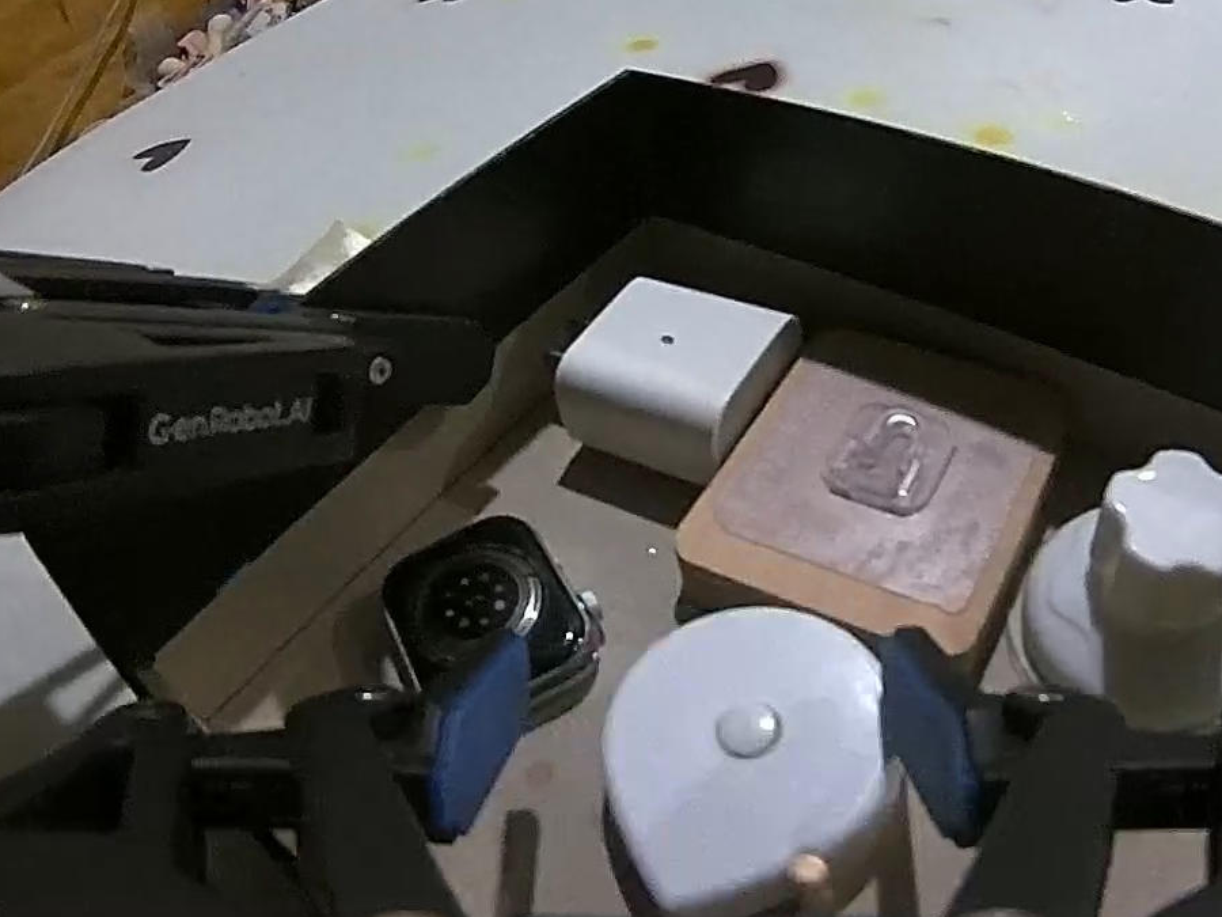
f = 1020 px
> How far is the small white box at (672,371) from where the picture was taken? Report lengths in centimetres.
~21.7 centimetres.
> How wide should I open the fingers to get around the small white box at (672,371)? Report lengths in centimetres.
~4.4 centimetres.
